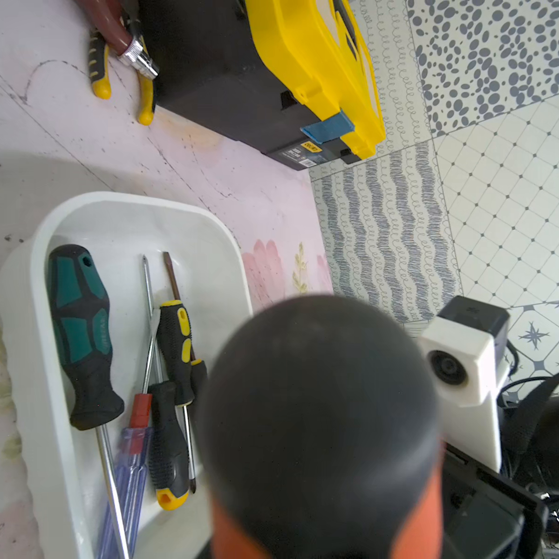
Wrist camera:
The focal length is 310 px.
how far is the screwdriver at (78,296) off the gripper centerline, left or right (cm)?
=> left 15 cm
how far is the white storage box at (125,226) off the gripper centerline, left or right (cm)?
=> left 15 cm
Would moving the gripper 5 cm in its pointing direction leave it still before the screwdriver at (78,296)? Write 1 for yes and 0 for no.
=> 1
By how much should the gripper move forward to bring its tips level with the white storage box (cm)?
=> 17 cm
